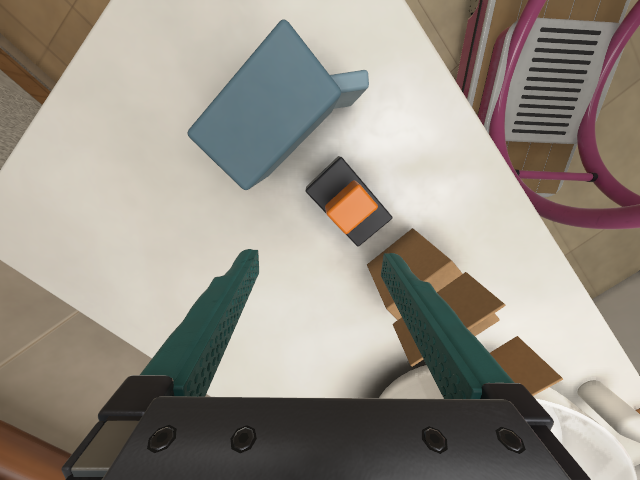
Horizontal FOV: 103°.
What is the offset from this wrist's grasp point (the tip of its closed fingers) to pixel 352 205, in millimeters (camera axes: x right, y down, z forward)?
(39, -57, 143)

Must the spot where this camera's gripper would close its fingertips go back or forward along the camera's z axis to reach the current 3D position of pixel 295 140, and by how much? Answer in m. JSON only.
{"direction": "forward", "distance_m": 0.086}

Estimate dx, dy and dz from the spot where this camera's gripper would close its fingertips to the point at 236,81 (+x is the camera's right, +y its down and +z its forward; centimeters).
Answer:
(-7.7, -16.1, 6.5)

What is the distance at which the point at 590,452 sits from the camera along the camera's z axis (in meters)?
0.559

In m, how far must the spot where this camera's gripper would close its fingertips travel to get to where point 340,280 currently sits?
0.296

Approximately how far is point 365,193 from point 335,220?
4.9 cm

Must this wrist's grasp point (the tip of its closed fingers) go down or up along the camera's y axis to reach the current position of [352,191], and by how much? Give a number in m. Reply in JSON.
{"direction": "up", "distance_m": 0.074}

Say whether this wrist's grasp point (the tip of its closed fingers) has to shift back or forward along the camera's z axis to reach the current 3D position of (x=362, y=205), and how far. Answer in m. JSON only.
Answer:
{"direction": "forward", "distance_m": 0.143}

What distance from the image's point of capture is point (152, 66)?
0.336m

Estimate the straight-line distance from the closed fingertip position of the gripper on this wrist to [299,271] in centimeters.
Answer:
28.5

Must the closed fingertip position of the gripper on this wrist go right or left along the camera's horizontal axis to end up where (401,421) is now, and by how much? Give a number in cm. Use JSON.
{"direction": "right", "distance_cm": 1.6}

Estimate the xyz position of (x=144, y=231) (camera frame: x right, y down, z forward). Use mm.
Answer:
(-288, -14, 415)

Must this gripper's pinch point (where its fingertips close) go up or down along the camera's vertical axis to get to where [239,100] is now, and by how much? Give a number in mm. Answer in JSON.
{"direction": "up", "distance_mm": 146}

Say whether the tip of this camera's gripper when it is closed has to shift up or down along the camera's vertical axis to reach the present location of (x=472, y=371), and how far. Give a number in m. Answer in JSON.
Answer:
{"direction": "down", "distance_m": 0.025}

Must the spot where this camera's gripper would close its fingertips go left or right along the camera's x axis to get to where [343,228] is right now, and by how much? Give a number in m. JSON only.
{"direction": "right", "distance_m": 0.029}

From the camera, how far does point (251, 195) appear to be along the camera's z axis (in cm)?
39.9

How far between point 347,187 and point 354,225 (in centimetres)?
5.2

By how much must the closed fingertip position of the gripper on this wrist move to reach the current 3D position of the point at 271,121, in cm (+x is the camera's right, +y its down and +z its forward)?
(-4.8, -13.0, 7.7)

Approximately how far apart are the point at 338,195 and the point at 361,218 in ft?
0.152

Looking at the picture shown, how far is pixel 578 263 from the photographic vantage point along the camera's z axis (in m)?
1.452
